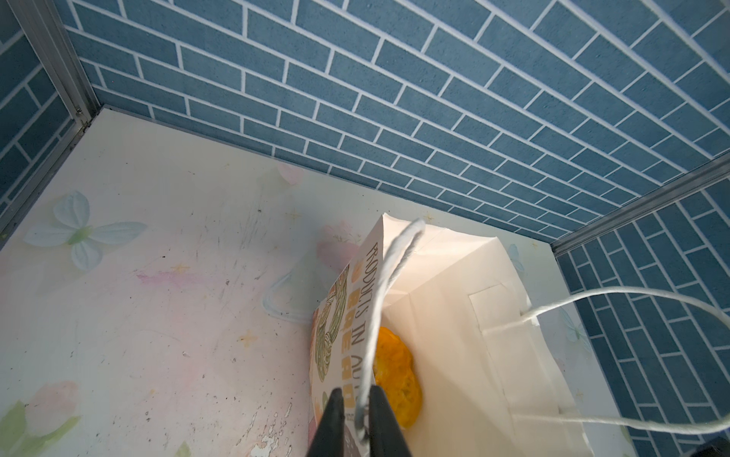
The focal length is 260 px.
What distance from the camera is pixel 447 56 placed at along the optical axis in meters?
0.38

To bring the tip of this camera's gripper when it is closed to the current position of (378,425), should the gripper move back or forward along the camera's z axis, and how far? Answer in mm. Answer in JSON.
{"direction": "back", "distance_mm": 21}

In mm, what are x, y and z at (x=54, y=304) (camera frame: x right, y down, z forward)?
(-362, 60, 307)

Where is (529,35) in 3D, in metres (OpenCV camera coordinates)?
(0.244, -0.281, 0.360)

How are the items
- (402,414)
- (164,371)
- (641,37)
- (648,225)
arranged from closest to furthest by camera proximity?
(402,414) → (164,371) → (641,37) → (648,225)

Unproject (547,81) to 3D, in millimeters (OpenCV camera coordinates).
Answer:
(308, -253, 411)

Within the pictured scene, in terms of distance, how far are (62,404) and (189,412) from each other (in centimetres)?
12.4

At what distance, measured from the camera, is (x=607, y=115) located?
462 mm

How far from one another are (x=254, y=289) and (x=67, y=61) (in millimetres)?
422

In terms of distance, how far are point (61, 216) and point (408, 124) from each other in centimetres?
54.5

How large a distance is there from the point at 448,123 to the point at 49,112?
64.9 centimetres

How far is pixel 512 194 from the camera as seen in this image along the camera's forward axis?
0.64 m

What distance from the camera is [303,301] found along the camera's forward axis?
0.42 m

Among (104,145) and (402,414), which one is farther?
(104,145)

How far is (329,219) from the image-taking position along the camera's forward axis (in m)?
0.52

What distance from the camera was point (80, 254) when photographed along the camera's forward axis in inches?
13.36

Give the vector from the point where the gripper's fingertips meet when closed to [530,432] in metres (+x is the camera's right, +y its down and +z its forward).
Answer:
(0.124, 0.068, 0.085)

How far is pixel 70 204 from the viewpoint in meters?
0.36

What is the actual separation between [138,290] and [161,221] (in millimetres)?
107

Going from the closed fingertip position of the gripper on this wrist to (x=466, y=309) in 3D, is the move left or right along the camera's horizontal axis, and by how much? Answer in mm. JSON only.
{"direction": "right", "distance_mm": 102}

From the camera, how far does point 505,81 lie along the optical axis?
41.1 cm

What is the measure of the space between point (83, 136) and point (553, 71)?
0.75 metres

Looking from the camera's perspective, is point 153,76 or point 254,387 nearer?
point 254,387

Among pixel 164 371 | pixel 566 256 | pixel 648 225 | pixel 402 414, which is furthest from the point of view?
pixel 566 256

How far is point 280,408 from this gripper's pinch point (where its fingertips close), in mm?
307

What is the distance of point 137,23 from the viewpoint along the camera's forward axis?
356mm
